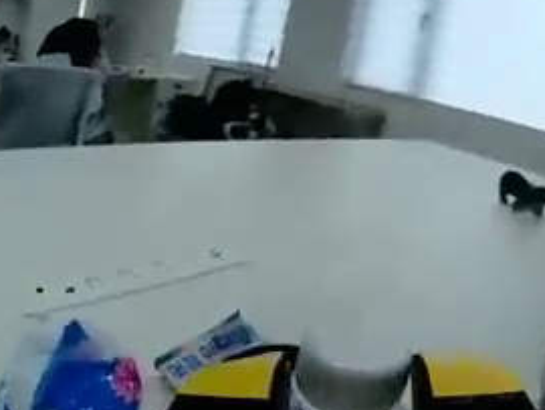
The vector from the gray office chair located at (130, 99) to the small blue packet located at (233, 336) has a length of 281 cm.
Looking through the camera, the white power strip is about 41 cm away.
